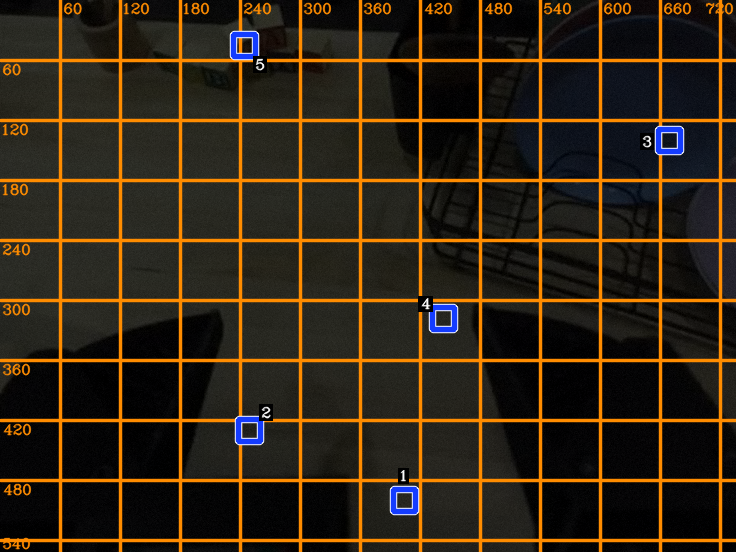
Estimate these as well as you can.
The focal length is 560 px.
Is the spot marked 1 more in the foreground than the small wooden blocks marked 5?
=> Yes.
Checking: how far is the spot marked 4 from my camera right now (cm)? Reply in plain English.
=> Maybe 49.8cm.
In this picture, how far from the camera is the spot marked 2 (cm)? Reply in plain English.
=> I'd estimate 45.9cm.
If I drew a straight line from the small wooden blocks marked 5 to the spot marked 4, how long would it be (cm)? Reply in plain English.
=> About 33.7cm, straight-line.
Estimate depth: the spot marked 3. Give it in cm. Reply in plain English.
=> The spot marked 3 sits about 49.0cm away.
